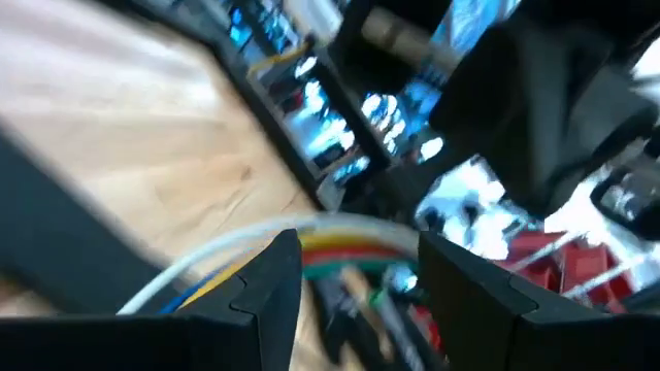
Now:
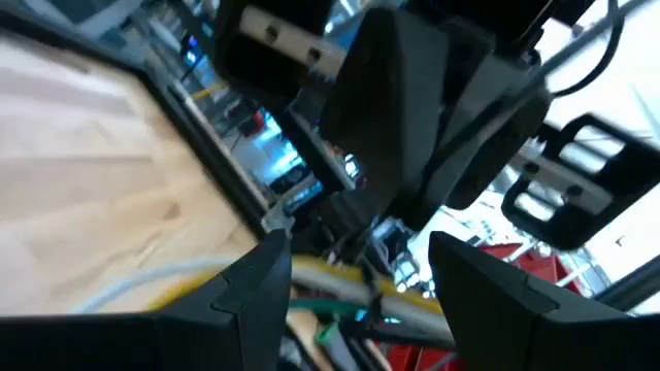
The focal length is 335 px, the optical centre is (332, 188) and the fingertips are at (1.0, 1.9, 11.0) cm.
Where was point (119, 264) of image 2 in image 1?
[214, 213]
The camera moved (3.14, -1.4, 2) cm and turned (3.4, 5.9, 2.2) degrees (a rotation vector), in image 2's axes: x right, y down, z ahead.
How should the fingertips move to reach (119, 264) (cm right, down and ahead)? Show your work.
Same point in image 1: (214, 213)
Lens distortion: small
With the camera's turn undone = (214, 213) rotated by (-3.4, -5.9, -2.2) degrees = (174, 240)
Parallax in x = 174 − 119 = 55 px
Pixels from centre = 174 − 332 = -158 px
Depth = (focal length × move right − pixels from centre × move ahead) / parallax = (335 × 3.14 − (-158) × 2) / 55 = (1051.9 − (-316)) / 55 = 1367.9 / 55 = 24.9 cm
Right of the camera ≈ -16.1 cm
Down from the camera ≈ 5.7 cm
Offset = (right, down, depth) − fingertips = (-16.1, 5.7, 24.9) − (1.0, 1.9, 11.0) = (-17.1, 3.8, 13.9) cm
Is that point where the fingertips would close? no
